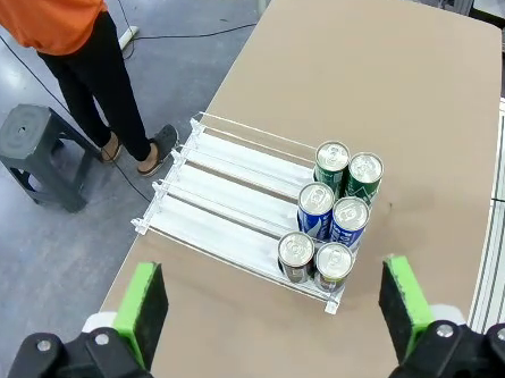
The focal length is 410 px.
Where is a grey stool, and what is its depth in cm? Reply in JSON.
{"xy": [34, 131], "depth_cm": 144.8}
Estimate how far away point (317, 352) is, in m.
0.583
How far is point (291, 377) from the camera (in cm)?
56.3
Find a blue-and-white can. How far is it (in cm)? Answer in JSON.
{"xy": [316, 199], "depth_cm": 56.9}
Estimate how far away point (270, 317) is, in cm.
61.8
